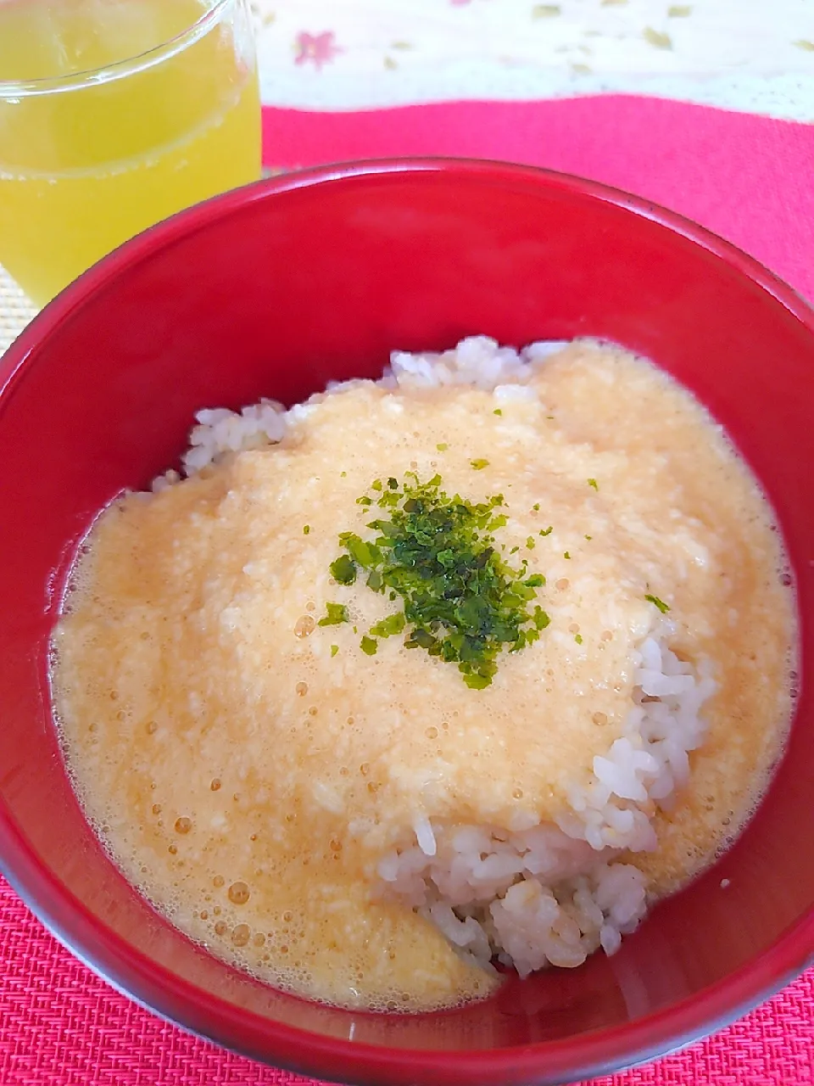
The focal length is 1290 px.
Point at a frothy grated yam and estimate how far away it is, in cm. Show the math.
Pixel: (433, 668)
Edge pixels: (86, 803), (775, 538)
Span in pixels = √((775 − 86)² + (803 − 538)²) = 738 px
Actual span ≈ 10.9 cm
Depth = focal length × actual span / span in pixels = 1290 × 10.9 / 738 = 19.1 cm
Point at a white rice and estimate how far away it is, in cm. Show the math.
Pixel: (599, 814)
Edge pixels: (391, 357), (608, 953)
Span in pixels = √((608 − 391)² + (953 − 357)²) = 634 px
Actual span ≈ 8.8 cm
Depth = focal length × actual span / span in pixels = 1290 × 8.8 / 634 = 17.9 cm
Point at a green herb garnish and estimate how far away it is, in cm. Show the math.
Pixel: (443, 578)
Edge pixels: (371, 489), (512, 650)
Span in pixels = √((512 − 371)² + (650 − 489)²) = 214 px
Actual span ≈ 3.2 cm
Depth = focal length × actual span / span in pixels = 1290 × 3.2 / 214 = 19.3 cm
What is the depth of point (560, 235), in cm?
20.9
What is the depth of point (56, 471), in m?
0.197
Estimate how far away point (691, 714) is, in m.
0.189
